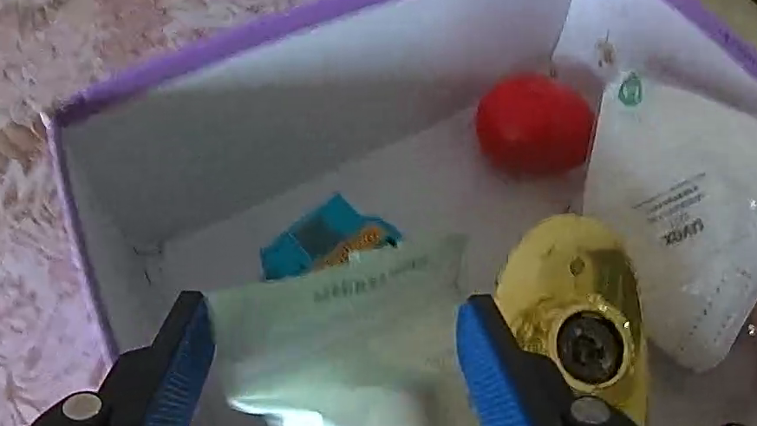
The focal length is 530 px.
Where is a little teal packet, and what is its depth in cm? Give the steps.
Location: (325, 239)
Opposite edges: (260, 254), (376, 216)
Size in the image = √((376 - 260)² + (254 - 216)²) = 122 px
Physical size ≈ 5.0 cm
Distance = focal length · physical size / size in the image = 530 · 5.0 / 122 = 21.7 cm
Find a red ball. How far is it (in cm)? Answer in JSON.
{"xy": [531, 121], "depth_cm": 26.4}
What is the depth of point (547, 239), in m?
0.18
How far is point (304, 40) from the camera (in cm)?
21.8
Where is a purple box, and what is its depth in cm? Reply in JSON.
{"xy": [315, 17], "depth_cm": 21.4}
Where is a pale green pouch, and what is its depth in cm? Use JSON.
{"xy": [368, 401], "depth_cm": 12.2}
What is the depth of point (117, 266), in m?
0.20
